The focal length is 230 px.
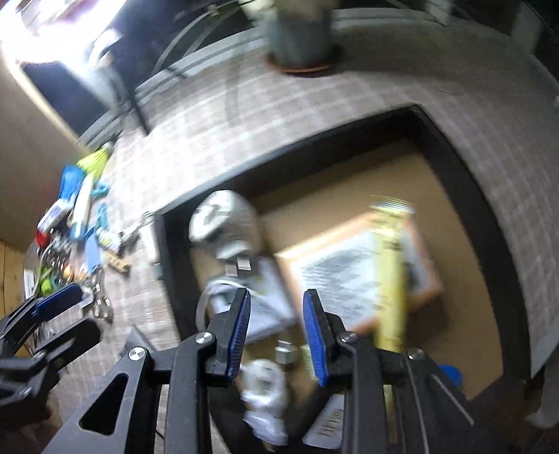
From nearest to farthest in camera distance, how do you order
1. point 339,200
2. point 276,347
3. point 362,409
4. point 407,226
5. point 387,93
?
1. point 362,409
2. point 407,226
3. point 276,347
4. point 339,200
5. point 387,93

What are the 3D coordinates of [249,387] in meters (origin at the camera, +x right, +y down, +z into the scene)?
(-0.027, 0.148, 0.171)

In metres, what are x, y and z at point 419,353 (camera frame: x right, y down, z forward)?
(0.049, 0.044, 0.059)

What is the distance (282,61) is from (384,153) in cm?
22.3

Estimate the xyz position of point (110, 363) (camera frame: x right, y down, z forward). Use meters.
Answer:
(-0.264, 0.211, 0.231)

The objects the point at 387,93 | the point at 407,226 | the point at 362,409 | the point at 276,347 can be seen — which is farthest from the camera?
the point at 387,93

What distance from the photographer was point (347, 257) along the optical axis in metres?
0.162

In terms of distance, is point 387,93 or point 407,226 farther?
point 387,93

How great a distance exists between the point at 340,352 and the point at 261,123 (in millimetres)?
287

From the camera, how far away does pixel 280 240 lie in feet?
0.761

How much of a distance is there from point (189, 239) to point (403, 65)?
1.424 feet

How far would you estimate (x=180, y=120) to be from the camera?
32.7 centimetres

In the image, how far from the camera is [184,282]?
0.694 feet

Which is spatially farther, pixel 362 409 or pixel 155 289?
pixel 155 289

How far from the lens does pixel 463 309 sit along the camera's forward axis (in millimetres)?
168

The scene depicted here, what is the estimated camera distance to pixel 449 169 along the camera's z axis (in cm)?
18.0

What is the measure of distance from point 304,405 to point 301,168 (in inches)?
9.24

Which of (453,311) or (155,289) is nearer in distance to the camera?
(453,311)

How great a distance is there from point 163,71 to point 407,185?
1.701ft

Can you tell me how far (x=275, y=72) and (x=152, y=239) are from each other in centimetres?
31.8

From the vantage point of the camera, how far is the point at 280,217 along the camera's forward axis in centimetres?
23.9

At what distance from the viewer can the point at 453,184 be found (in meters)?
0.183

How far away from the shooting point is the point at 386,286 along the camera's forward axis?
0.141 metres
